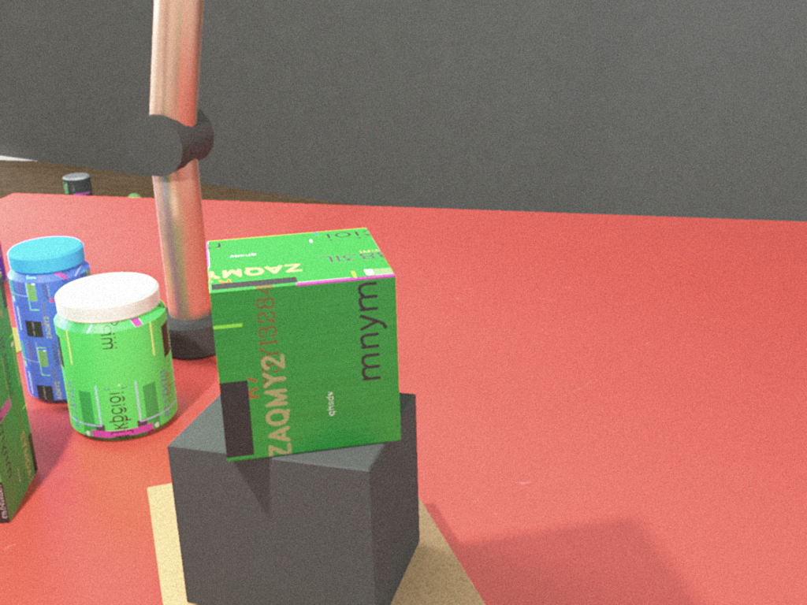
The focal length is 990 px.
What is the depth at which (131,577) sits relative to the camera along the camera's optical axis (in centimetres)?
60.1

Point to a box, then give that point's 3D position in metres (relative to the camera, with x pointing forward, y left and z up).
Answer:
(304, 343), at (0.423, 0.042, -0.017)

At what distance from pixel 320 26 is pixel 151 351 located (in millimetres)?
3980

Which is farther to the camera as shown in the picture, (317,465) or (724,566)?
(724,566)

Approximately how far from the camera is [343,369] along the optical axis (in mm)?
431

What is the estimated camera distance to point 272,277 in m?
0.420

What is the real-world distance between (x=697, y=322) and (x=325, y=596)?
59.6cm

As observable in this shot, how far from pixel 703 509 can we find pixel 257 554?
12.90 inches

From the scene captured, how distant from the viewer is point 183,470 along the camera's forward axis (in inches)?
17.91

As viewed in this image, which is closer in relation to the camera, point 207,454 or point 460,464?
point 207,454

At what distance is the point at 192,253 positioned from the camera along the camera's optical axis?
87.6 cm

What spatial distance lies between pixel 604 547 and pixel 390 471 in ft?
0.711

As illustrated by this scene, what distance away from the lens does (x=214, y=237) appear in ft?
4.102

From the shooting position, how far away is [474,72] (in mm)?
4187

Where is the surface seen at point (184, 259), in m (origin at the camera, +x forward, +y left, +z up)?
(0.875, 0.193, 0.038)

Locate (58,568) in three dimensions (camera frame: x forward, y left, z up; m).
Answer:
(0.611, 0.212, -0.164)

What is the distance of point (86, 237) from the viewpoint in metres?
1.266

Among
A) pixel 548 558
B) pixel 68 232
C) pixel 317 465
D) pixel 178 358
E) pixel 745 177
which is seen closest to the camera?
pixel 317 465
